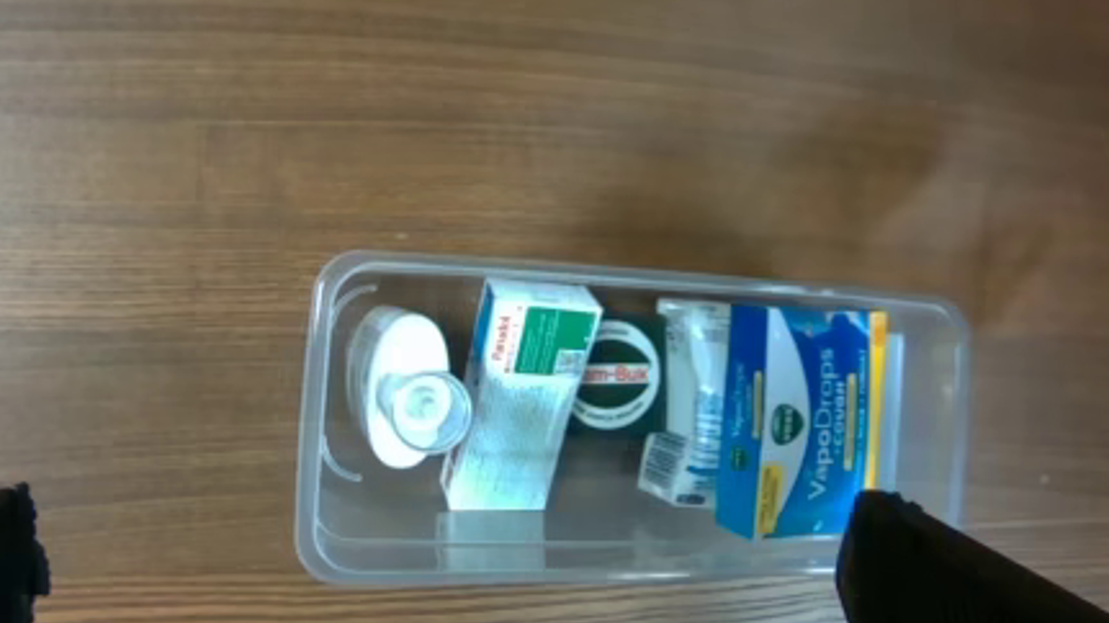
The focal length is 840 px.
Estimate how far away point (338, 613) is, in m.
0.424
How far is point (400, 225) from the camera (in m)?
0.437
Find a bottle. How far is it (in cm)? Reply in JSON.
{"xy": [410, 410], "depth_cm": 34.6}
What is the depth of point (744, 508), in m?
0.395
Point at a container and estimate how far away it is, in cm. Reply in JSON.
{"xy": [392, 559], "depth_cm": 43.0}
